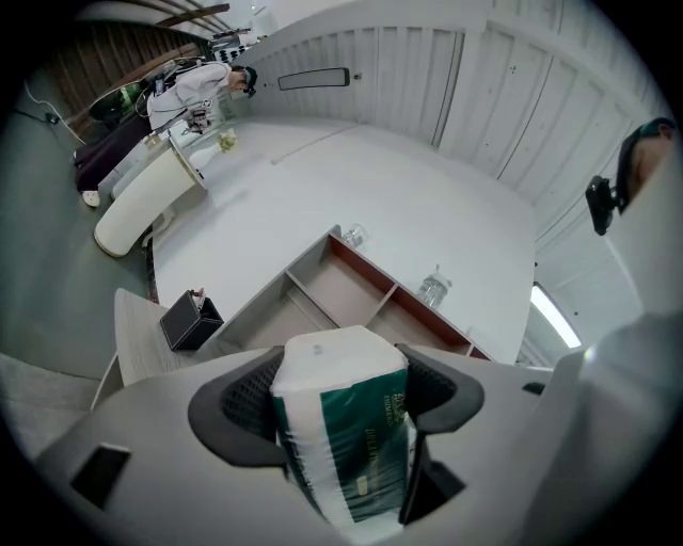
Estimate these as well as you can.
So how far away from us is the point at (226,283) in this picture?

Around 0.661 m.

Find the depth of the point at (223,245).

Around 0.765 m.

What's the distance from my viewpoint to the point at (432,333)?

Around 0.524 m.

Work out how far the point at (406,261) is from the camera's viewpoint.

Around 0.664 m.

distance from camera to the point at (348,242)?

Around 0.623 m.

